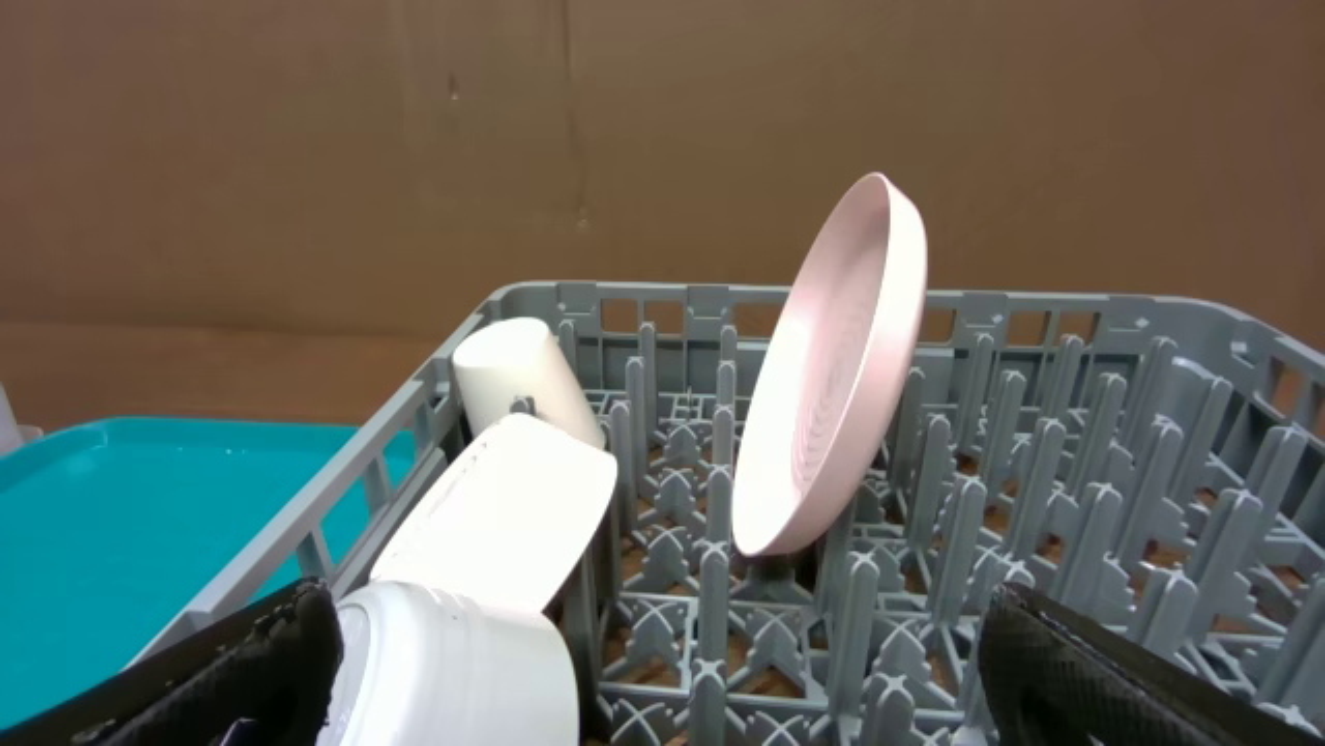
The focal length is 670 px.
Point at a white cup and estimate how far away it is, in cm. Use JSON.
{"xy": [526, 374], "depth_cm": 36.9}
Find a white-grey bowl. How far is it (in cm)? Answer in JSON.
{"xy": [448, 664], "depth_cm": 15.6}
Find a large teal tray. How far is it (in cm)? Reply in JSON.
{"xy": [143, 508], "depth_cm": 42.0}
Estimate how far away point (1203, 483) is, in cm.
40.2
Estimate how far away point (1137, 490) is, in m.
0.337
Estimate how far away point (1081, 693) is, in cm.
7.3
